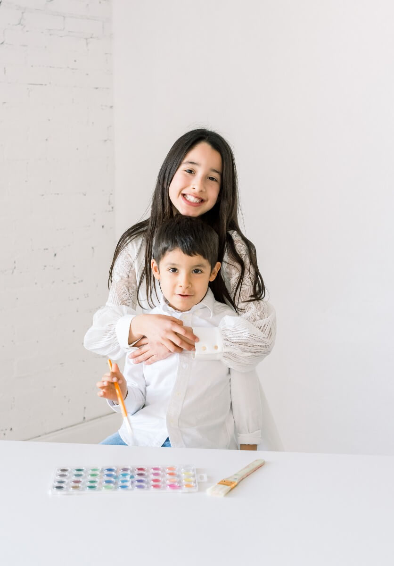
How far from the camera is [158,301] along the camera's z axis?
5.43 feet

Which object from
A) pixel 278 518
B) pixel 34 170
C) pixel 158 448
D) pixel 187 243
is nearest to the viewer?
pixel 278 518

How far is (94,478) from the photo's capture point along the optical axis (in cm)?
99

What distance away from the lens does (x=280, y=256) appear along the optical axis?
96.8 inches

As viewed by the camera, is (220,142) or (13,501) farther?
(220,142)

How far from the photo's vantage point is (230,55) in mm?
2471

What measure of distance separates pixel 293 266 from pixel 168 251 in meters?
1.08

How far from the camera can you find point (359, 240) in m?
2.23

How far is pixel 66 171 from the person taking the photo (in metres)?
2.68

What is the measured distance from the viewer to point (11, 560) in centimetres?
78

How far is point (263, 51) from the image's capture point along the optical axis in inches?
93.7

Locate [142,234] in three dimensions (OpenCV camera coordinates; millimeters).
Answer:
(-149, -132, 1707)

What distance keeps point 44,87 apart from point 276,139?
97 centimetres

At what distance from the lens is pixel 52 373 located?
272 centimetres

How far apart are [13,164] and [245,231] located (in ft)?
3.14

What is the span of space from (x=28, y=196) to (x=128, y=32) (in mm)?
892

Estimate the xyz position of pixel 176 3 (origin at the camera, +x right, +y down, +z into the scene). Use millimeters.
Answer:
(-84, -1175, 2646)

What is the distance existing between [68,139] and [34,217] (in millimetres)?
375

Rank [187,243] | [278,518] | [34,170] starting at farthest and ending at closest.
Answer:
[34,170] > [187,243] > [278,518]

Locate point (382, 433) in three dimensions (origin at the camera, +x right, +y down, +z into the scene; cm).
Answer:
(67, 54, 226)

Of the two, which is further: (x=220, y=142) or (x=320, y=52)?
(x=320, y=52)

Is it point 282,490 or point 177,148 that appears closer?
point 282,490

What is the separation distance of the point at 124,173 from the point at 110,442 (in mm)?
1658
